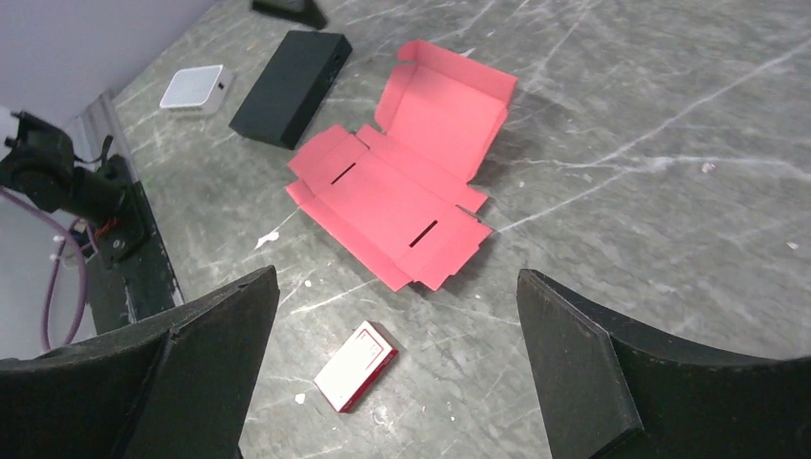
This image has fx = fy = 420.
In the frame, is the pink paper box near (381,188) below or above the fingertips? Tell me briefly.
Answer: In the frame, the pink paper box near (381,188) is above the fingertips.
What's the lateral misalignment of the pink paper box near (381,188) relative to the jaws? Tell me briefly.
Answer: Should be 27 mm left.
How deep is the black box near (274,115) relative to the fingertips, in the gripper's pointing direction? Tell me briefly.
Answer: Approx. 343 mm.
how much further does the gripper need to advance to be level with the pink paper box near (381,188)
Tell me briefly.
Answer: It's 217 mm.
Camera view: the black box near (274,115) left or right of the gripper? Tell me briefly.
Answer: For the black box near (274,115), it's left.
